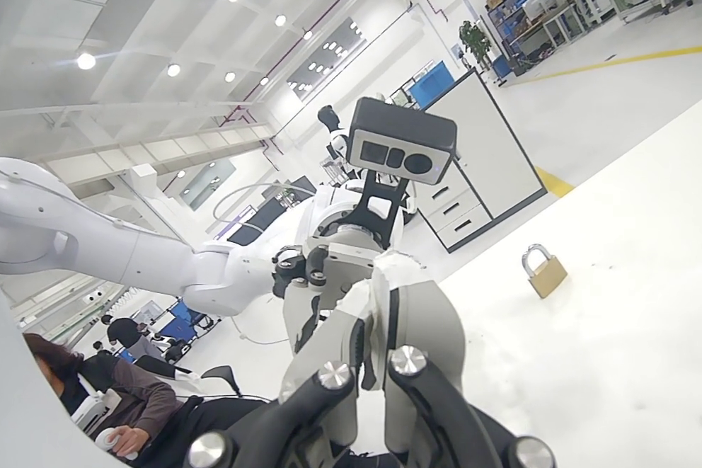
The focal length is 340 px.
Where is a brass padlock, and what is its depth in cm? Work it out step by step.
Position in the image: (548, 276)
Endpoints: (528, 278), (556, 257)
Apparent size = √((556 - 528)² + (278 - 257)²) = 35 px
Physical size ≈ 4.2 cm
Depth = focal length × physical size / apparent size = 340 × 4.2 / 35 = 40.8 cm
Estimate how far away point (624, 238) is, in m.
0.39
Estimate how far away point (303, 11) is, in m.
5.79
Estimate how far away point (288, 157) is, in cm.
583.5
